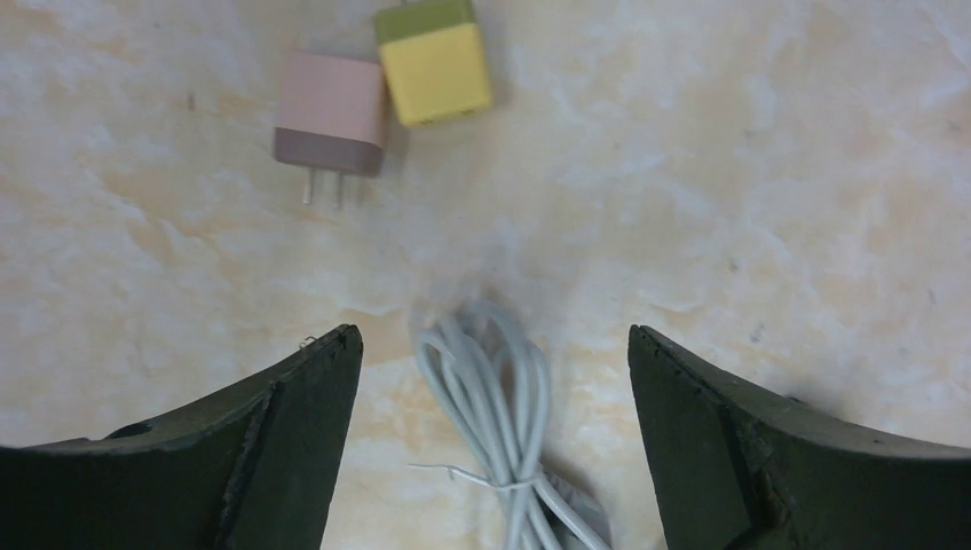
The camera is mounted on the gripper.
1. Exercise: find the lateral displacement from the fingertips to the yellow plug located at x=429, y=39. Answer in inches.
Left: 1.0 in
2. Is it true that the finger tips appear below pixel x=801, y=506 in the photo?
No
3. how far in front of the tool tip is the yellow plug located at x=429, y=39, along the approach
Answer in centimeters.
~11.6 cm
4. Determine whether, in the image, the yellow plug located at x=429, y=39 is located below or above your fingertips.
Above
